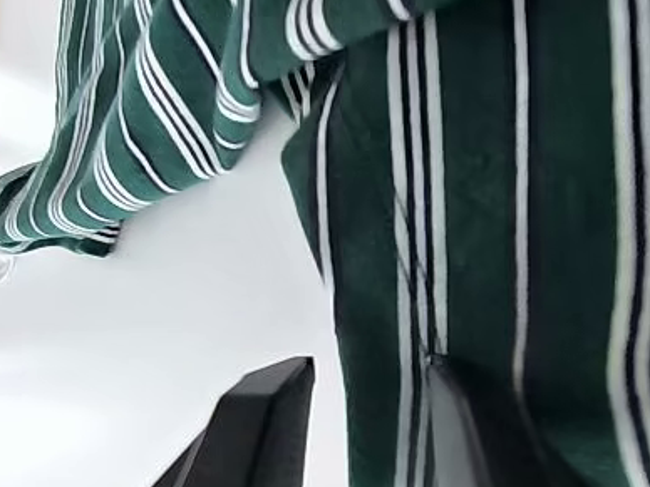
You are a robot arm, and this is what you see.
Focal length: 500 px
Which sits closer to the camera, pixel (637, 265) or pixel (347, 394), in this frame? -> Pixel (637, 265).
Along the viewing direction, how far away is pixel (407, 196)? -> 0.107 m.
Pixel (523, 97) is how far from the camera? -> 0.093 m.
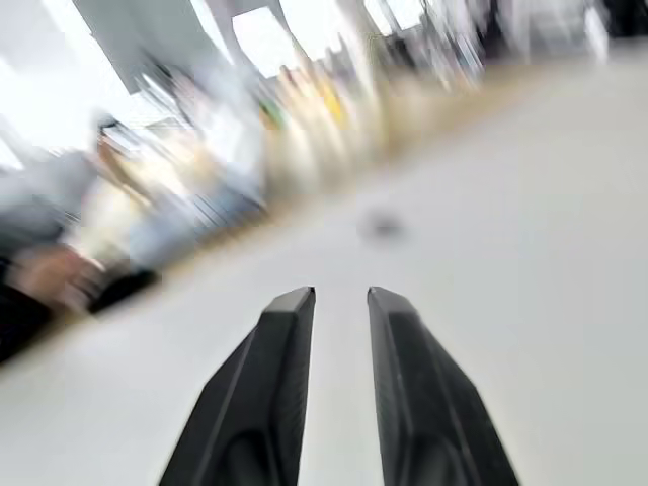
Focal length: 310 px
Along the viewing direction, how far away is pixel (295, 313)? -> 0.076 m.
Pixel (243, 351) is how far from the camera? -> 0.067 m.
